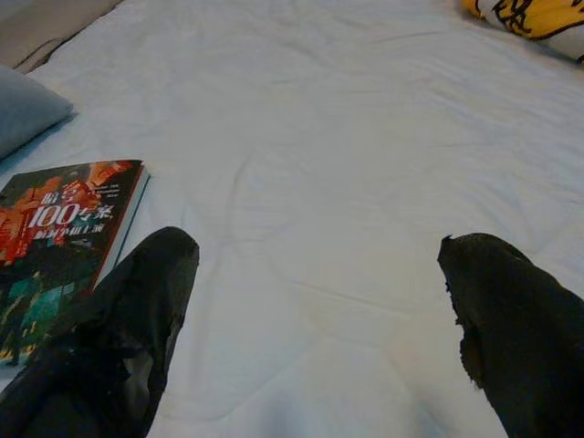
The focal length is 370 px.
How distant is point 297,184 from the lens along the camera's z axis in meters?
0.34

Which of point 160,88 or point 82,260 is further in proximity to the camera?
point 160,88

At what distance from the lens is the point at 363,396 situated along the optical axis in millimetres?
213

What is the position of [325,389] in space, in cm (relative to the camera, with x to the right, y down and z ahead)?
(2.0, 10.1, 21.7)

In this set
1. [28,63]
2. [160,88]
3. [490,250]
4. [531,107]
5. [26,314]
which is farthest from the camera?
[28,63]

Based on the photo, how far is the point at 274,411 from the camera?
8.36 inches

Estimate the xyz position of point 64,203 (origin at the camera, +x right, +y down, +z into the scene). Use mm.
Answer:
(-204, -12, 335)

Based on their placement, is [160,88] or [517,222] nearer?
[517,222]

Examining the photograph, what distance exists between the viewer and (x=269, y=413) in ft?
0.69

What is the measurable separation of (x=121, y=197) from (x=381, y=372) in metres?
0.26

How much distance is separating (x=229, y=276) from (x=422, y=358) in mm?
142

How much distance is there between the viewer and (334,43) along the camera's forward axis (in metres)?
0.55

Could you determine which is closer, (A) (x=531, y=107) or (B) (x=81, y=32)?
(A) (x=531, y=107)

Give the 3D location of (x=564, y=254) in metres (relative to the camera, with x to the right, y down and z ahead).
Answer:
(0.194, 0.026, 0.262)

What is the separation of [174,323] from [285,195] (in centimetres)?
25.0

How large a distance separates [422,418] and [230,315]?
132mm

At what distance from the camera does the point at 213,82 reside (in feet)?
1.62

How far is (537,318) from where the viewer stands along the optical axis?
0.07 metres

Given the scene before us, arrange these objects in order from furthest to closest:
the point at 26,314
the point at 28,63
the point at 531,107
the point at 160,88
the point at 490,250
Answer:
the point at 28,63 → the point at 160,88 → the point at 531,107 → the point at 26,314 → the point at 490,250

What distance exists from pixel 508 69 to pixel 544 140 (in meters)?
0.14

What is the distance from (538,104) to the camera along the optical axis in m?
0.39

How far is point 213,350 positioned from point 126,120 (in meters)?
0.33

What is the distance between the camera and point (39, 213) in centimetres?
33.1
